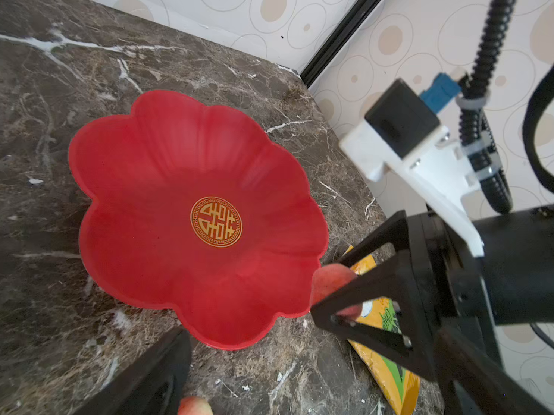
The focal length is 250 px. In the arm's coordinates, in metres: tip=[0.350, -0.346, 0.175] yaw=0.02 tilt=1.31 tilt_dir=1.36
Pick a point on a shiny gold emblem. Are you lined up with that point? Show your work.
Shiny gold emblem: pixel (215, 215)
Spot straight below the gripper: (165, 395)
Error right in the image ≈ -0.007 m (measured parallel to the ground, though from here the point appears right of the landing spot)
Error up in the image ≈ 0.154 m
Image right, in the arm's axes = (cos(yaw), sin(yaw)) = (cos(0.02), sin(0.02)) = (1.000, 0.020)
Image up, in the arm's axes = (-sin(yaw), cos(yaw)) = (-0.020, 1.000)
Move = error right * image right + error up * image up = -0.007 * (1.000, 0.020) + 0.154 * (-0.020, 1.000) = (-0.010, 0.154) m
Target = tip + move = (0.350, -0.346) + (-0.010, 0.154) = (0.340, -0.192) m
Length of the move = sqrt((-0.010)^2 + 0.154^2) = 0.154 m
Lined up (within 0.02 m)? 0.154 >= 0.02, so no
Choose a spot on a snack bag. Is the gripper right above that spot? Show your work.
Snack bag: pixel (399, 383)
Spot straight below the gripper: (165, 395)
Error right in the image ≈ 0.277 m
Error up in the image ≈ 0.031 m
Image right, in the arm's axes = (cos(yaw), sin(yaw)) = (cos(0.02), sin(0.02)) = (1.000, 0.020)
Image up, in the arm's axes = (-sin(yaw), cos(yaw)) = (-0.020, 1.000)
Move = error right * image right + error up * image up = 0.277 * (1.000, 0.020) + 0.031 * (-0.020, 1.000) = (0.276, 0.037) m
Target = tip + move = (0.350, -0.346) + (0.276, 0.037) = (0.626, -0.309) m
Length of the move = sqrt(0.276^2 + 0.037^2) = 0.278 m
Lined up (within 0.02 m)? 0.278 >= 0.02, so no
